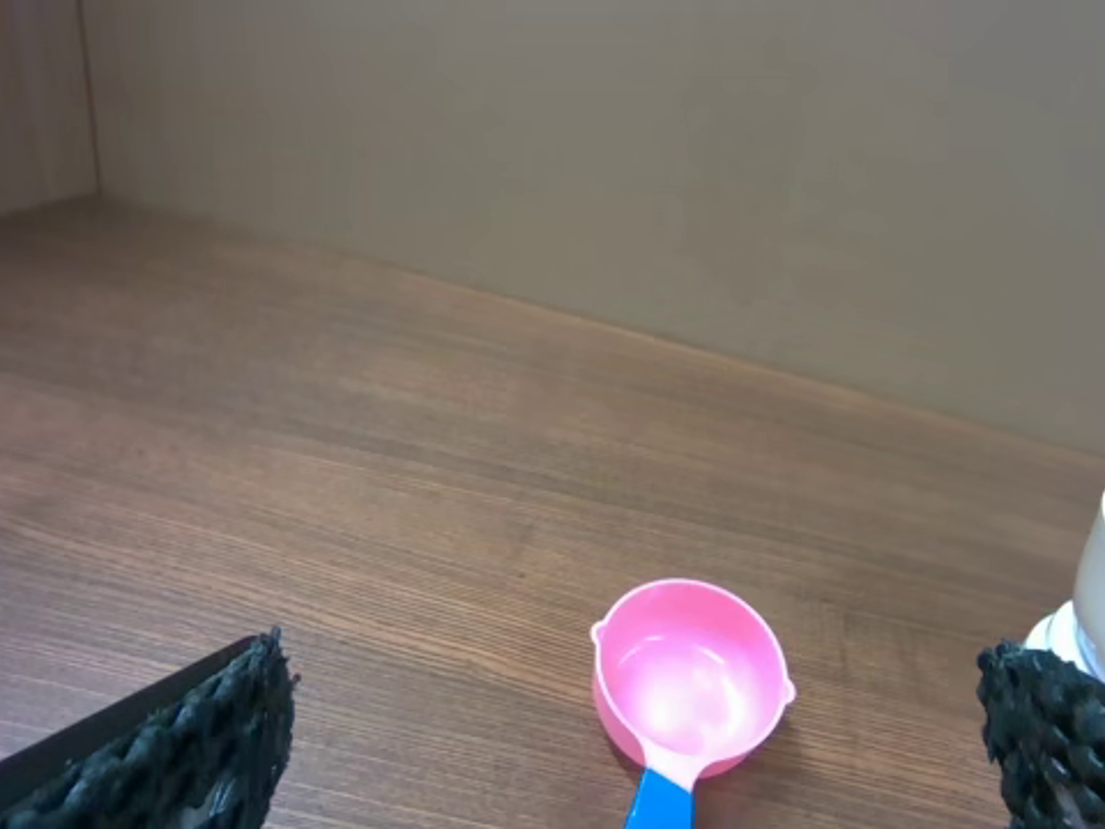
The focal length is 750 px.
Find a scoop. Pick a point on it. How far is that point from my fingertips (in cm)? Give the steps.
Where the fingertips would meet: at (646, 681), depth ≈ 9.5 cm
Scoop: at (691, 687), depth ≈ 30.9 cm
Ahead = object depth - fingertip depth = 30.9 - 9.5 = 21.4 cm
Right of the fingertips ≈ 1.6 cm
Down from the fingertips ≈ 7.8 cm
Straight-line distance = √(ahead² + right² + down²) = √(21.4² + 1.6² + 7.8²) = 22.8 cm
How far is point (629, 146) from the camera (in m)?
0.57
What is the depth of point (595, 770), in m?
0.27
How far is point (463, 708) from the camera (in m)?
0.28
